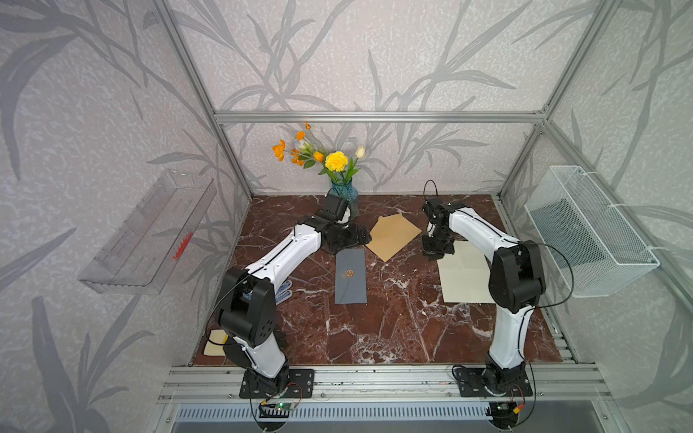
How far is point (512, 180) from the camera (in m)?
1.17
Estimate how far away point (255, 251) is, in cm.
104.9
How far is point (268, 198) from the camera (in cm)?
123.2
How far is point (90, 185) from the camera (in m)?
0.55
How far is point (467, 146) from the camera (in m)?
1.09
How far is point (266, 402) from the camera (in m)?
0.70
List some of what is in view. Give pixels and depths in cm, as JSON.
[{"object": "white wire mesh basket", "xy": [605, 259], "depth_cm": 60.7}, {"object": "yellow orange flower bouquet", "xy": [304, 151], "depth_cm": 102.9}, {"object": "right circuit board", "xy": [504, 416], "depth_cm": 70.2}, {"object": "left green circuit board", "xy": [289, 407], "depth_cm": 70.9}]
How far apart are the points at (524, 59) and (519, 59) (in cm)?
1.3
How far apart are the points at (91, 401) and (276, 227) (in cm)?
69.0
